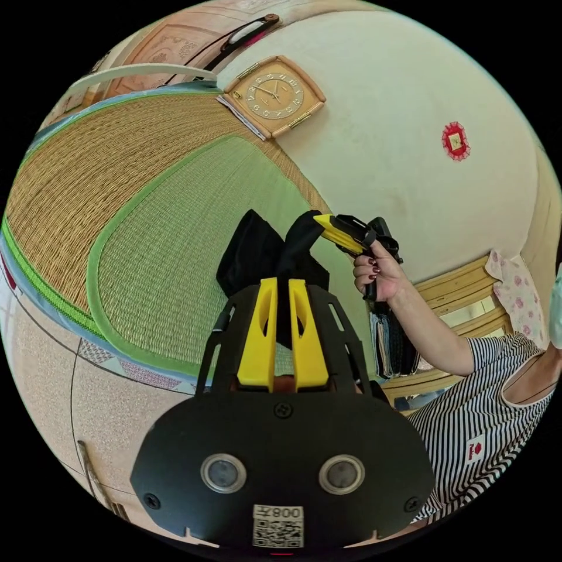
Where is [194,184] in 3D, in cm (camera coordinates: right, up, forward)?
(-18.3, 21.1, 27.1)

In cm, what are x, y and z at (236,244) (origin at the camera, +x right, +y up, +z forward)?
(-8.7, 7.9, 29.8)

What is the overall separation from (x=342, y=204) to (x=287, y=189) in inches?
25.32

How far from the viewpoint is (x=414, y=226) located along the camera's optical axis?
1090mm

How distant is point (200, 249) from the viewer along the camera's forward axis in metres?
0.251

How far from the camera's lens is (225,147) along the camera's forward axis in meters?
0.387

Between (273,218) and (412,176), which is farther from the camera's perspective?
(412,176)

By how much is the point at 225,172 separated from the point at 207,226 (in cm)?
20.5

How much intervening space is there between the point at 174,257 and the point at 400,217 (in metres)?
1.482

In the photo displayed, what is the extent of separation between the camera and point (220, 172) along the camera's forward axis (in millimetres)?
343

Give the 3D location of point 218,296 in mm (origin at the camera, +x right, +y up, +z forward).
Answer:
(-104, -16, 252)

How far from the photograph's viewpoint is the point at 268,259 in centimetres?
34.2

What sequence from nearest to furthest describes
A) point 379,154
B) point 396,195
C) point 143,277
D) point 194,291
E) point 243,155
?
point 143,277
point 194,291
point 243,155
point 379,154
point 396,195

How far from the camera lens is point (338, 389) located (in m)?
0.057

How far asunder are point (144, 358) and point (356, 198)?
1.317 m

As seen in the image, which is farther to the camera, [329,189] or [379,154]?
[329,189]

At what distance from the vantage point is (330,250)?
783 mm

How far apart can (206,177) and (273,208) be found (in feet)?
0.748

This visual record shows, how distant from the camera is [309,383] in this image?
0.062 m

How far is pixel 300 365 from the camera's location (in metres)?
0.068

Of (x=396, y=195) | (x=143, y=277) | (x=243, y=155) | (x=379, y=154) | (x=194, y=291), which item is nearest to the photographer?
(x=143, y=277)

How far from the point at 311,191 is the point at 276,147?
0.339 m

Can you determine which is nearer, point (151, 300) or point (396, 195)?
point (151, 300)
